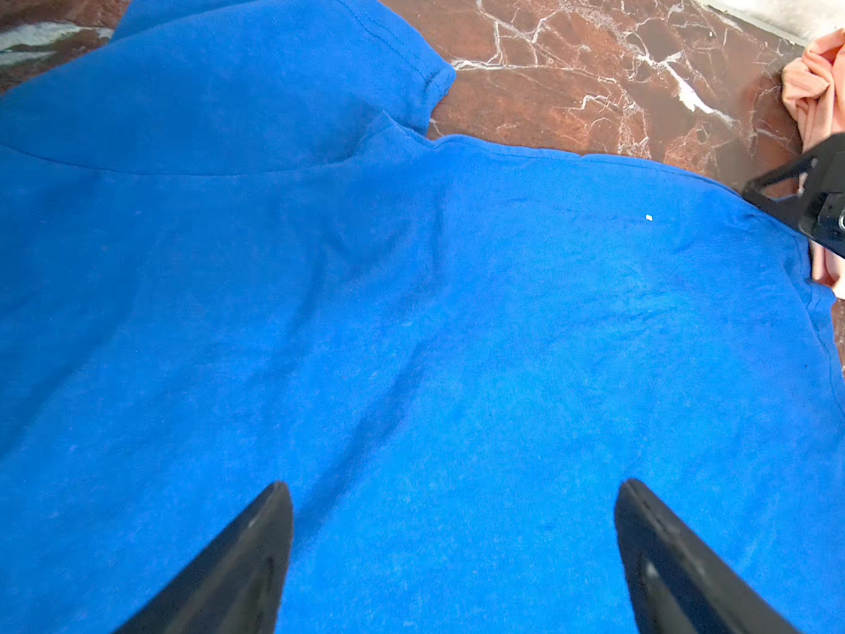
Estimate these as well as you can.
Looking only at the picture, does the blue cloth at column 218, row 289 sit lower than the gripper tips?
No.
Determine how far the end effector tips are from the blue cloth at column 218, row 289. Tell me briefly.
Something like 15.8 cm.
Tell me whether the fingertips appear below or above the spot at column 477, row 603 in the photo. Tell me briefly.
The fingertips appear above the spot at column 477, row 603 in the photo.
